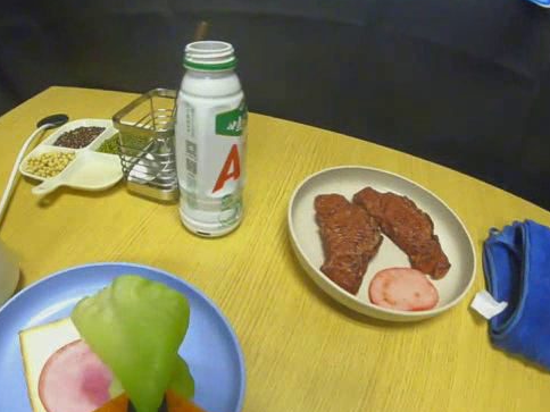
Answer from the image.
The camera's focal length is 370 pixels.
> Depth of the point at column 18, row 362 from the viewer? [mm]
Approx. 197 mm
> Please compute the straight-line distance between the point at column 18, row 362 and the point at column 66, row 127. [mm]
Approx. 394 mm
> Which is closest to the camera between the point at column 231, row 391 and the point at column 66, row 127?
The point at column 231, row 391
> What is the distance between the camera and the point at column 390, row 25? [mm]
Approx. 475 mm
> What's the camera's distance to the point at column 306, row 158? [mm]
Approx. 482 mm
> Range to the point at column 13, row 215? [mm]
Approx. 328 mm
